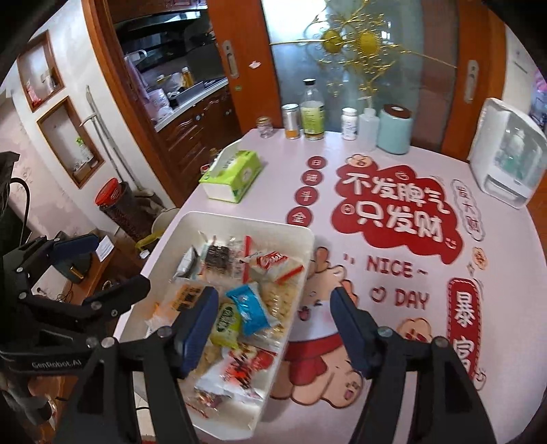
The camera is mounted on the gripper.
Is the camera more than 8 inches away from the tabletop near column 393, row 205? Return a boolean.
Answer:
true
So how far away from us is the spot at column 277, row 261 in this picture? Use a full sentence.
Answer:
Relative to the camera, the spot at column 277, row 261 sits at a depth of 13.3 inches.
Estimate the distance that separates the blue packet near column 251, row 307 and the tabletop near column 393, row 205. Use a full sentence.
Answer:
The vector from the blue packet near column 251, row 307 to the tabletop near column 393, row 205 has a length of 14.4 inches.
Which is farther out, the blue packet near column 251, row 307 or the spot at column 239, row 155? Use a full sentence.
Answer:
Between the blue packet near column 251, row 307 and the spot at column 239, row 155, the greater distance from the camera belongs to the spot at column 239, row 155.
